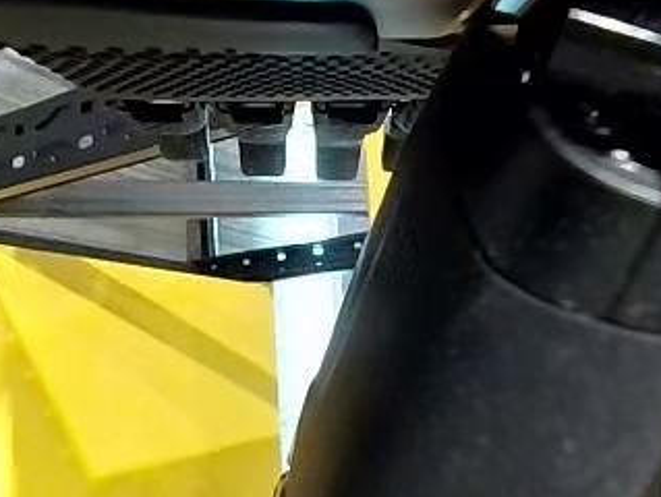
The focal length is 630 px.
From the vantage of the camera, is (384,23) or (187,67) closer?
(384,23)

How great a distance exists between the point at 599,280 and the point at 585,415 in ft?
0.06

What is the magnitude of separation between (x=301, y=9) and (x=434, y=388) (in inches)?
1.89

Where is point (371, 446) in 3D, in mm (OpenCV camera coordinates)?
(5, 27, 87)

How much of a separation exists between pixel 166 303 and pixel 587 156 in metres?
0.61

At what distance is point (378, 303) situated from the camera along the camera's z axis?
8.3 cm

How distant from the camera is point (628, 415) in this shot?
0.251 ft

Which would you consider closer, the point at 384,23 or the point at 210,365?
the point at 384,23

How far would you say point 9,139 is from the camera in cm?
37.8

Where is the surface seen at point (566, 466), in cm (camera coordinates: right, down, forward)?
(2.9, 2.7, 8.1)

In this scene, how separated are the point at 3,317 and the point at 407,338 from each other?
0.47 meters

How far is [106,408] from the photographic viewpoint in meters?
0.54

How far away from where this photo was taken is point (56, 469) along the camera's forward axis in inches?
19.32

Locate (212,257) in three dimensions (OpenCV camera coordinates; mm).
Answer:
(-174, 14, 879)

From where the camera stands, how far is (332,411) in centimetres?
9.3

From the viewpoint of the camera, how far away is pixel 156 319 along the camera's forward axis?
24.26 inches

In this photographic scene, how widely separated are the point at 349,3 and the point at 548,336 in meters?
0.04

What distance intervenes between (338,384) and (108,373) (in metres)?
0.51

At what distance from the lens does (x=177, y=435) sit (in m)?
0.62

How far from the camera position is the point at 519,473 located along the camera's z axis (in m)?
0.08

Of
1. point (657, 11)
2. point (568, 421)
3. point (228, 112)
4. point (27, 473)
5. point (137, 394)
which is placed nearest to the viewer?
point (657, 11)

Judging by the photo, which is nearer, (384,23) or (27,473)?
(384,23)

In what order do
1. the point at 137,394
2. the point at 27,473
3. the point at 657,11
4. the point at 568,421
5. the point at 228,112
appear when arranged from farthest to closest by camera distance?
1. the point at 137,394
2. the point at 27,473
3. the point at 228,112
4. the point at 568,421
5. the point at 657,11
